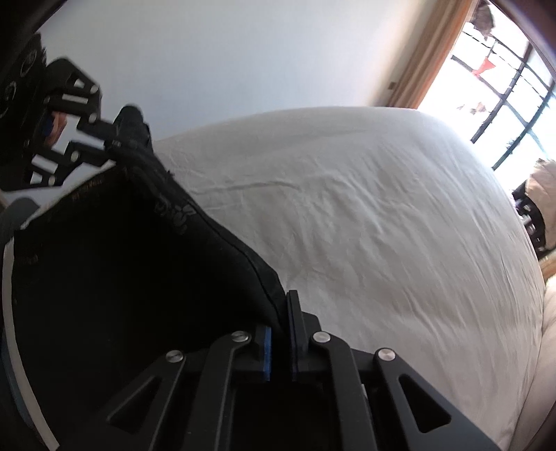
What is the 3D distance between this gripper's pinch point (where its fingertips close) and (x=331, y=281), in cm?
10.0

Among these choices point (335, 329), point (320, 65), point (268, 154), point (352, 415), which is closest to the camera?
point (352, 415)

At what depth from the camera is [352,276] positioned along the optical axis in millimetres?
220

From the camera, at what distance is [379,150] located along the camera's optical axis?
1.065 ft

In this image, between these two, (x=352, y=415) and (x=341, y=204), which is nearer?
(x=352, y=415)

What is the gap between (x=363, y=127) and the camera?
1.145 feet

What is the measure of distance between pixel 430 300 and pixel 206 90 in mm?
1112

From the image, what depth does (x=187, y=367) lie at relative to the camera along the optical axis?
2.41 inches

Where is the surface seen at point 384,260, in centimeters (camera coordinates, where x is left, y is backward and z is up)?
(-12.7, -23.6, -2.4)

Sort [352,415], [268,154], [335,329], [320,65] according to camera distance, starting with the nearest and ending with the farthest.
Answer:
[352,415]
[335,329]
[268,154]
[320,65]

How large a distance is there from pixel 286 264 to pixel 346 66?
1505mm

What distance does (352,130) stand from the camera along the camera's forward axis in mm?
334

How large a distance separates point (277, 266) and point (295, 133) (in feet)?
0.678

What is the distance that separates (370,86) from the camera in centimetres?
131.2

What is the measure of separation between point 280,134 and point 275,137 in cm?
1.2

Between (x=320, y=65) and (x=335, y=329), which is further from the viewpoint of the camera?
(x=320, y=65)

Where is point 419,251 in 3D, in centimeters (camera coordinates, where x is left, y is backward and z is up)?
(-19.9, -25.5, -1.6)

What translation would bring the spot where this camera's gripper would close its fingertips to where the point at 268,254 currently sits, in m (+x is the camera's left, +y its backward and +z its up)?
(0.010, -0.082, 0.022)

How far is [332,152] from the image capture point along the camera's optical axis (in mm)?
292

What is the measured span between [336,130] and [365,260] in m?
0.228

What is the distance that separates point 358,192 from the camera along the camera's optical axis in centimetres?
27.0

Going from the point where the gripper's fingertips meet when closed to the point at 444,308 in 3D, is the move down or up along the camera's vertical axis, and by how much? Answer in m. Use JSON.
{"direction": "down", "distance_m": 0.061}

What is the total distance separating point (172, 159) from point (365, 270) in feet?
0.889

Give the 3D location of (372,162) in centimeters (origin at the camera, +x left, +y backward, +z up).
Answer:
(-15.2, -30.5, 12.4)

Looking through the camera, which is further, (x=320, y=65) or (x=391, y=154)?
(x=320, y=65)

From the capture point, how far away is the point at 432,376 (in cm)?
18.6

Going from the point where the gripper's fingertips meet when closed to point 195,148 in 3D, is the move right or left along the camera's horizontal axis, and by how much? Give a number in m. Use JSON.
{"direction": "left", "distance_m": 0.110}
